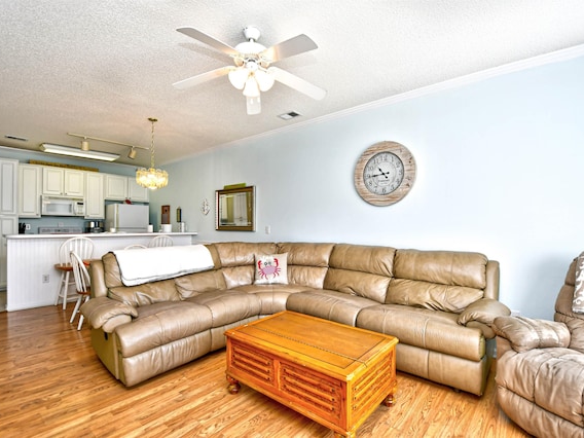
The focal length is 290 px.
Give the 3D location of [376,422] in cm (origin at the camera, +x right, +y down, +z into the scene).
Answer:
(54, 129, 184)

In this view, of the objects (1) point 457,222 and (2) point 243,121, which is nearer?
(1) point 457,222

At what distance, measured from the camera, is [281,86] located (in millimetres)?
3083

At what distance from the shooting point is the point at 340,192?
3.87 m

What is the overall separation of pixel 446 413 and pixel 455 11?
106 inches

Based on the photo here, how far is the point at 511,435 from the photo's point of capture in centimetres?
170

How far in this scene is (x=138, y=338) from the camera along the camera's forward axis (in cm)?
224

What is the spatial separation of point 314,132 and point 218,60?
73.5 inches

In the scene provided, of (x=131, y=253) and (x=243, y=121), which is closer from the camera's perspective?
(x=131, y=253)

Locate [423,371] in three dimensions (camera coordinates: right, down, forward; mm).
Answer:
(1017, 1182, 2235)

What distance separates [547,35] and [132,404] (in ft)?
13.4

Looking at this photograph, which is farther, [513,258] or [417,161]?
[417,161]

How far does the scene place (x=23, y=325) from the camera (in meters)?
3.61

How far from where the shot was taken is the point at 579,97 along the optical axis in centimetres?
236

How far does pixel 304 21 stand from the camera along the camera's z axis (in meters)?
2.04

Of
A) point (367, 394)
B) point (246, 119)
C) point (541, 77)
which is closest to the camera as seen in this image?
point (367, 394)

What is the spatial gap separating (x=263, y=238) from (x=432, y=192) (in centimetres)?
268

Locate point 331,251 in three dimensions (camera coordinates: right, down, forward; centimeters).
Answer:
(50, 41, 365)

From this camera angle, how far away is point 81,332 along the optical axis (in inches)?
134

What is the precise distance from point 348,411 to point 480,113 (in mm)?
2871

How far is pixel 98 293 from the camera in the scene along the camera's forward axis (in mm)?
2755

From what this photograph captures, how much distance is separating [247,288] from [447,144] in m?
2.76

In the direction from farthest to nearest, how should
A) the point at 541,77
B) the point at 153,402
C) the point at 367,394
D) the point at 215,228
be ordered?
the point at 215,228, the point at 541,77, the point at 153,402, the point at 367,394
